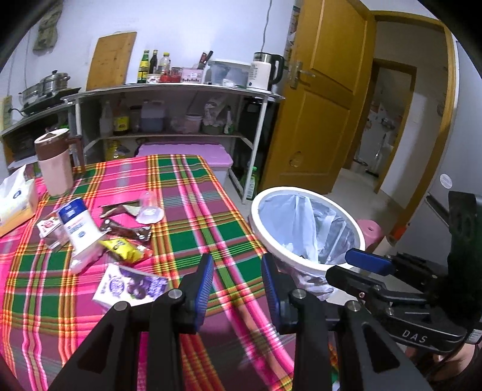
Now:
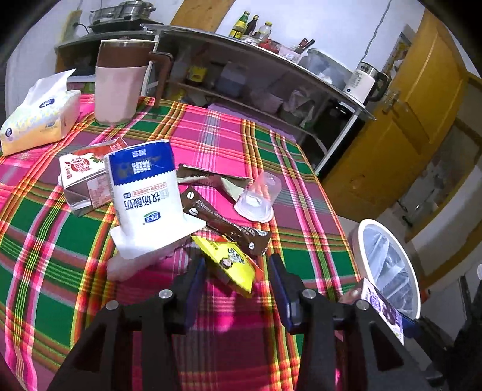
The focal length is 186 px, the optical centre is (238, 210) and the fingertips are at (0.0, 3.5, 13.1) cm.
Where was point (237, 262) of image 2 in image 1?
[121, 245]
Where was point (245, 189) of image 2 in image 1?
[143, 207]
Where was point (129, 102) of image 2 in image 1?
[66, 177]
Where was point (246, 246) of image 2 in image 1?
[139, 238]
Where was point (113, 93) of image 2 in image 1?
[54, 175]
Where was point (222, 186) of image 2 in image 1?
[126, 210]
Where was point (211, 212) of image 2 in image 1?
[117, 226]
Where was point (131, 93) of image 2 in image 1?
[65, 171]
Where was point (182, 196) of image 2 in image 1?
[97, 222]
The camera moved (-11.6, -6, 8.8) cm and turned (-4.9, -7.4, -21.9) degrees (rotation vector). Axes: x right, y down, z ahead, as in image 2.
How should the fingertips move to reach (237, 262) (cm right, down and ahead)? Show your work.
In image 1: (121, 245)
Lens distortion: too large to triangulate
Depth by eye ≈ 11.9 cm
Right of the camera ≈ -0.1 cm
Down from the camera ≈ 3.5 cm
From the fingertips = (right, down, depth) - fingertips = (-0.1, 3.5, 11.9) - (0.0, 3.5, 13.1) = (-0.1, 0.0, -1.2) cm
Between the fingers? yes
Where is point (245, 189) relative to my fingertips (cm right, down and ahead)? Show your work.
In image 1: (143, 207)
Lens distortion: too large to triangulate
Depth by eye ≈ 21.0 cm
Right of the camera = (x - centre x) * depth / focal length = (245 - 238) * 21.0 / 186 = 0.8 cm
Down from the camera = (y - centre y) * depth / focal length = (189 - 210) * 21.0 / 186 = -2.4 cm
From the fingertips = (right, down, depth) - fingertips = (0.8, -2.4, 21.0) - (0.0, 3.5, 13.1) = (0.8, -5.9, 7.9) cm
Between the fingers? no
